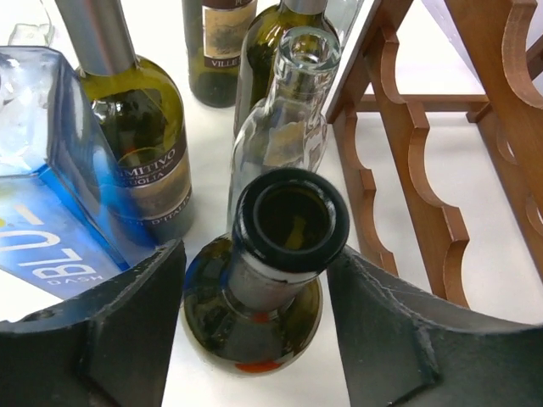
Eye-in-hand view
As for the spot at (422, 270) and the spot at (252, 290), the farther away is the spot at (422, 270).
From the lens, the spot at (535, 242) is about 43 centimeters away.
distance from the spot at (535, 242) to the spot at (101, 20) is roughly 48 centimeters
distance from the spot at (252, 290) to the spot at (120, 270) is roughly 12 centimeters
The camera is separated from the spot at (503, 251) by 43 centimeters.
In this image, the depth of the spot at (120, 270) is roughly 21 centimeters.
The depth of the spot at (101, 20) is 16 centimeters.
